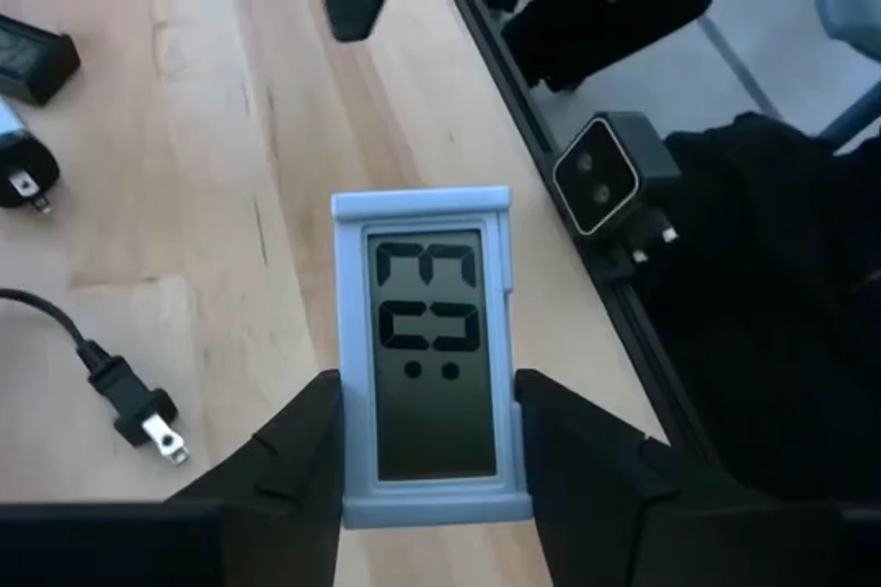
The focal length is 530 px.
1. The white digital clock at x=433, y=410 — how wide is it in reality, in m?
0.031 m.
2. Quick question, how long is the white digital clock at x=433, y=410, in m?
0.059 m.
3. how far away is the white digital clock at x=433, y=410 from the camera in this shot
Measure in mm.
96 mm.
